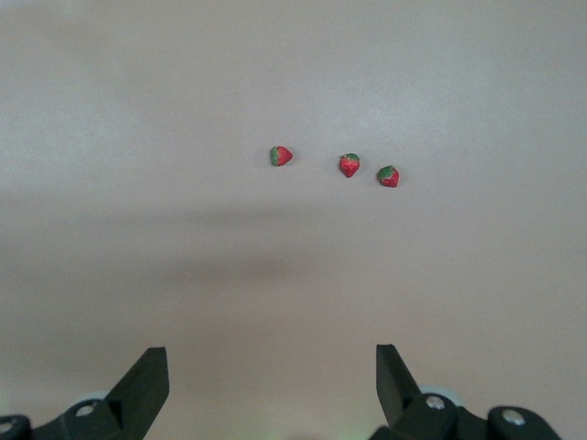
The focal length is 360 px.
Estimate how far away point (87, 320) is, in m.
0.684
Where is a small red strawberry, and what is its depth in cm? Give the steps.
Location: (349, 164)
Opposite edges: (349, 153), (349, 177)
Size in the image = 177 - 153 = 24 px
Real size ~ 3.9 cm
Distance from the camera = focal length * real size / size in the image = 360 * 3.9 / 24 = 58.5 cm
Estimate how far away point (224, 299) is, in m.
0.654
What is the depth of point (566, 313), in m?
0.606
